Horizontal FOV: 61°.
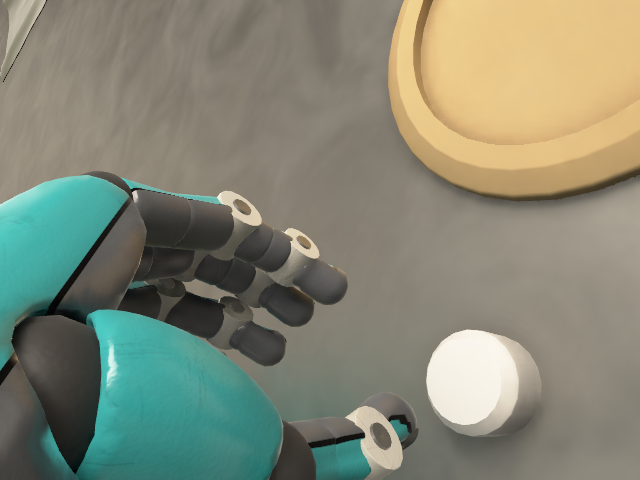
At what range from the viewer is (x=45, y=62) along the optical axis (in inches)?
27.11

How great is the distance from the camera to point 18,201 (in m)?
0.073

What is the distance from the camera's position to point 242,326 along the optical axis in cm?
12.8

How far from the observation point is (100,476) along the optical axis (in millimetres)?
54

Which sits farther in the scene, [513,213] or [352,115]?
[352,115]

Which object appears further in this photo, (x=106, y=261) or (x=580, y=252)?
(x=580, y=252)

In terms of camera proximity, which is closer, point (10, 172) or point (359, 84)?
point (359, 84)

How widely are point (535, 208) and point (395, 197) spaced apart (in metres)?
0.058

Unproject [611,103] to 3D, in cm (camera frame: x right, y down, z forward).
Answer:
(8.5, -4.0, 15.9)

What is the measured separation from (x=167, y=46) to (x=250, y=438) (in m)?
0.407

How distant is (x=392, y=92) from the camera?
22.1 cm

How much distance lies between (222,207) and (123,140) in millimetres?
364

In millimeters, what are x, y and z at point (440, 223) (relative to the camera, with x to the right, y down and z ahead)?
(43, -6, 196)

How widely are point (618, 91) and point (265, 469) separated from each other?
0.491 ft

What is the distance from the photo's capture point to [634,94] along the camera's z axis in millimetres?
155

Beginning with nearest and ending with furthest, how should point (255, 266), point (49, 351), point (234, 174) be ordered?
1. point (49, 351)
2. point (255, 266)
3. point (234, 174)

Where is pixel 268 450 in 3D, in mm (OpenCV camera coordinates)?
(-6, 25, 65)

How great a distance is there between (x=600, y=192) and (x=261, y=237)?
105 mm

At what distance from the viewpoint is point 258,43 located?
31.9 cm

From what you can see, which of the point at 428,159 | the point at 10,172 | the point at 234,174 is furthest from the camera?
the point at 10,172

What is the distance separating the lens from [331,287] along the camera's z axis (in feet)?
0.394

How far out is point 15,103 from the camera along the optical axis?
2.486 feet

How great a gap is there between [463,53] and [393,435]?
6.18 inches
